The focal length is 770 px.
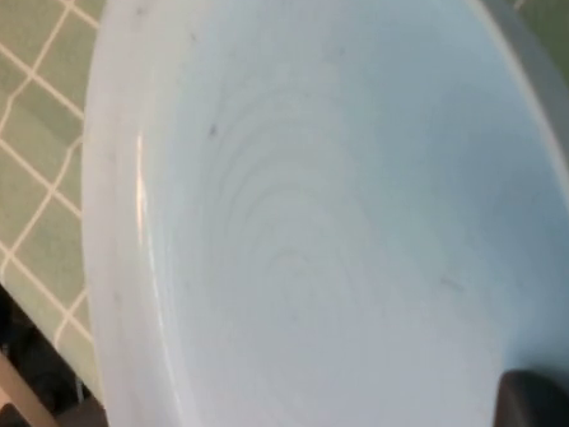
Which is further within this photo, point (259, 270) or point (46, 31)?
point (46, 31)

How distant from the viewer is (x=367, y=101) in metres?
0.152

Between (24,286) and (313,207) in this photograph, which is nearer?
(313,207)

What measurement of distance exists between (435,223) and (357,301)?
0.095 feet

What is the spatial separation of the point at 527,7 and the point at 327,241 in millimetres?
178

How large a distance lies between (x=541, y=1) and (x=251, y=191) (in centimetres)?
17.0

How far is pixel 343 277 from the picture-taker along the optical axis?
164 millimetres

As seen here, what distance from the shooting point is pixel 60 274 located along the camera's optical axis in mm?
376

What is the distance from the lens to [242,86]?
18.5 centimetres

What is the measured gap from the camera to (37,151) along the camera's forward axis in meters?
0.389

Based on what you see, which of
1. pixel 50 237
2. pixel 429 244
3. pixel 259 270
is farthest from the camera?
pixel 50 237

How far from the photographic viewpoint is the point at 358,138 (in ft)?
0.513

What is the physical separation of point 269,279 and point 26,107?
0.256m

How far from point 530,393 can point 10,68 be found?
1.176ft

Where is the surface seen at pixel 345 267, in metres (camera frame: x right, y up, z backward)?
(0.013, -0.011, -0.163)

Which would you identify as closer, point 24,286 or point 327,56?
point 327,56

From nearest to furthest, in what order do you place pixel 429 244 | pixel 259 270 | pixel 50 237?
pixel 429 244, pixel 259 270, pixel 50 237

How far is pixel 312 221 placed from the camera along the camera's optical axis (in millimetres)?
171

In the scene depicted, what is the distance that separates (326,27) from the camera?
0.158 m

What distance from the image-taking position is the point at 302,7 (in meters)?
0.162

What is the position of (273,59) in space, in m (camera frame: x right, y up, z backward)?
(-0.003, 0.035, -0.174)

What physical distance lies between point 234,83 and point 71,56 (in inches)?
8.81

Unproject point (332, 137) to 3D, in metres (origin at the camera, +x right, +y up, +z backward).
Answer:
(0.010, 0.016, -0.162)
